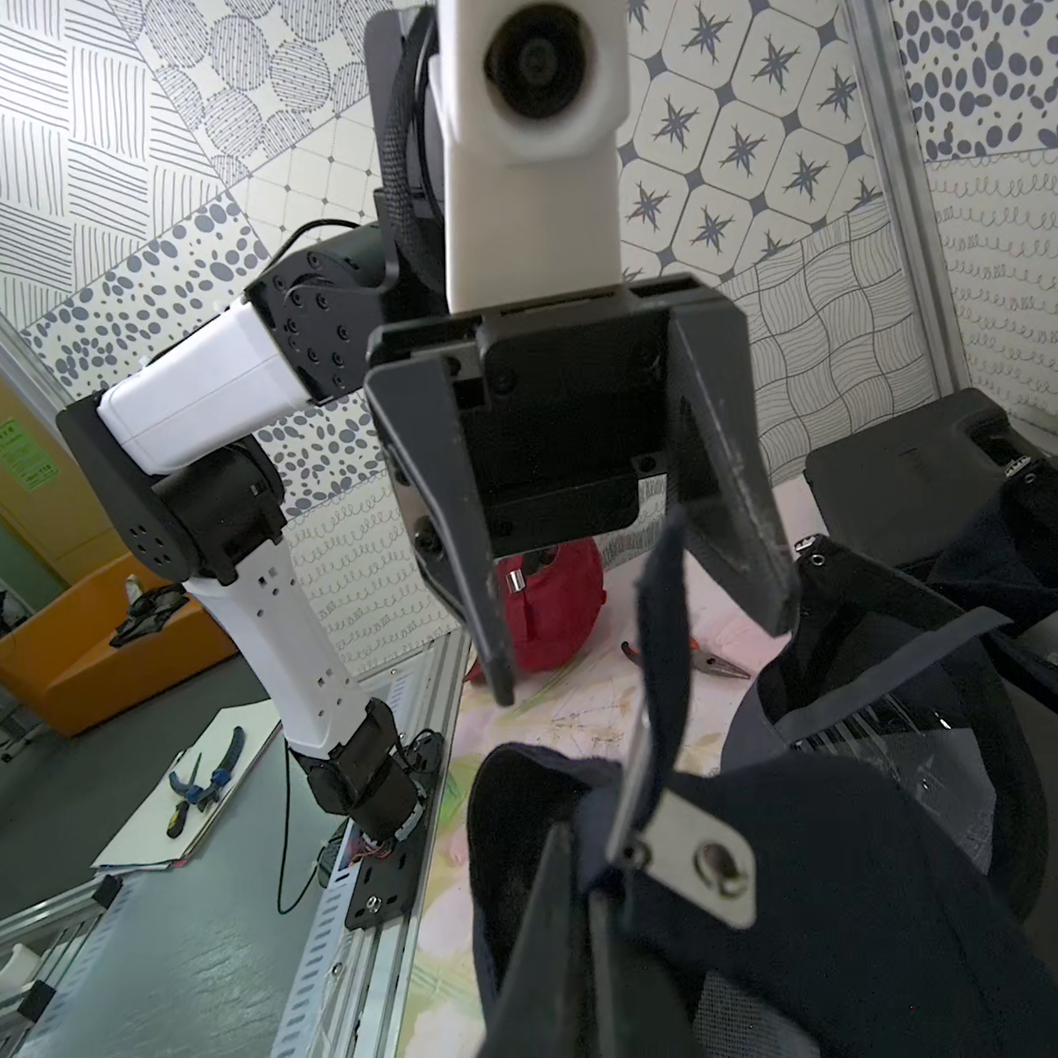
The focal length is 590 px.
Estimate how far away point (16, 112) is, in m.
0.618
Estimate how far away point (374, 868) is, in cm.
58.5
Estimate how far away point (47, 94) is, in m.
0.614
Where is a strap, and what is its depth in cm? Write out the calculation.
Position in the image: (934, 644)
Edges: (780, 735), (995, 611)
Size in the image = sqrt((995 - 780)^2 + (735 - 611)^2) = 248 px
Real size ≈ 12.9 cm
Distance from the camera = focal length * real size / size in the image = 590 * 12.9 / 248 = 30.7 cm
